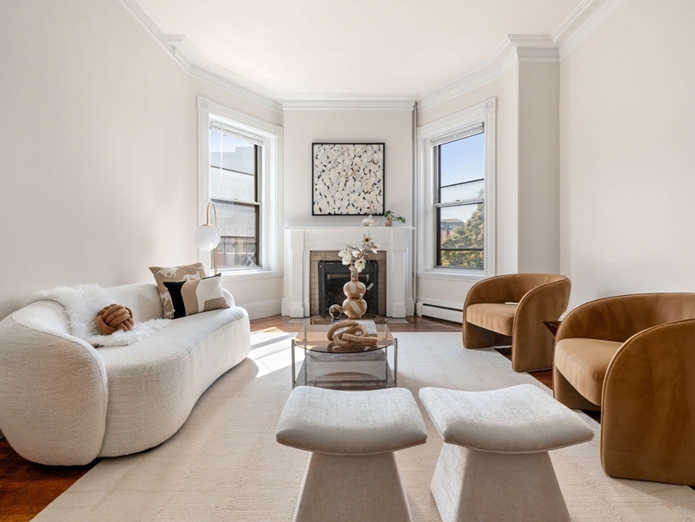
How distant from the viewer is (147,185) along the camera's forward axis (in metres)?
3.65

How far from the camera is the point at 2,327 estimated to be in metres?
1.87

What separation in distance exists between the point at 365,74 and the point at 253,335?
329 cm

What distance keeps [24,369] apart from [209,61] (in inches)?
149

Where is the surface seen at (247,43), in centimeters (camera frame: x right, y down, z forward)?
(-101, -220, 404)

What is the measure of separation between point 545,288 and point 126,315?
3.00 meters

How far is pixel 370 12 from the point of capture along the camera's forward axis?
3481 millimetres

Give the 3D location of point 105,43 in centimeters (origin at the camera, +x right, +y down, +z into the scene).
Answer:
(-184, -165, 304)

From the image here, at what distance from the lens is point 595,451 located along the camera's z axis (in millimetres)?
1948

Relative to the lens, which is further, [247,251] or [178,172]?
[247,251]

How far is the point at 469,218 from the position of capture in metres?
5.06

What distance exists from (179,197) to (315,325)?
2292mm

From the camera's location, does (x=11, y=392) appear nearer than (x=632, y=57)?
Yes

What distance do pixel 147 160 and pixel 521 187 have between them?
3646mm

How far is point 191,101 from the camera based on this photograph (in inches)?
177

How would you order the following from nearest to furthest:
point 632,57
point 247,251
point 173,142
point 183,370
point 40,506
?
point 40,506 → point 183,370 → point 632,57 → point 173,142 → point 247,251

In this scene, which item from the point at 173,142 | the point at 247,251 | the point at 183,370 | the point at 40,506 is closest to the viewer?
the point at 40,506

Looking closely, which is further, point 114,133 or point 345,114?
point 345,114

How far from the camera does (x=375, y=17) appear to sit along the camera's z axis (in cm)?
355

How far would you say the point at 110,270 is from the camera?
313cm

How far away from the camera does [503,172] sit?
447 cm

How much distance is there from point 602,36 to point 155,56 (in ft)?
13.1

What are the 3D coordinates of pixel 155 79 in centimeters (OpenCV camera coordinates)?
(-181, -171, 376)
